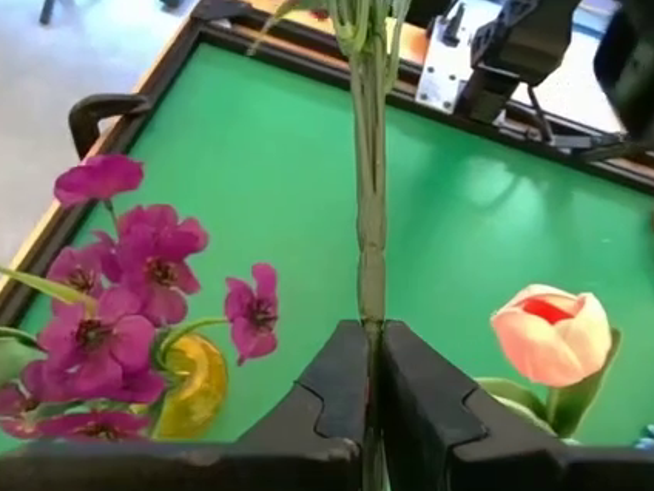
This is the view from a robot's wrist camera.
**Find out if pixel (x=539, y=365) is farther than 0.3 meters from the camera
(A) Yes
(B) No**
B

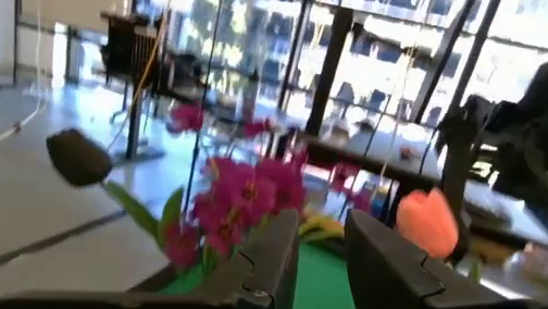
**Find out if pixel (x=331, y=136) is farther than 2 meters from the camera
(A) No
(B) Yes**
A

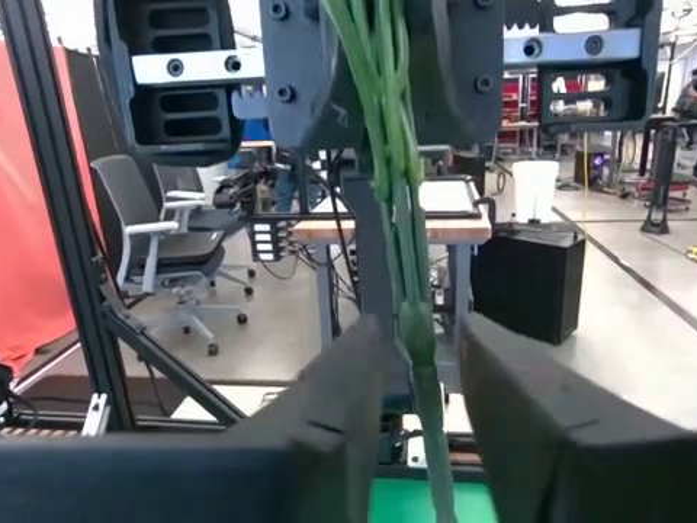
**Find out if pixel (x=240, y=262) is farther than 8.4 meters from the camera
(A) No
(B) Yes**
A

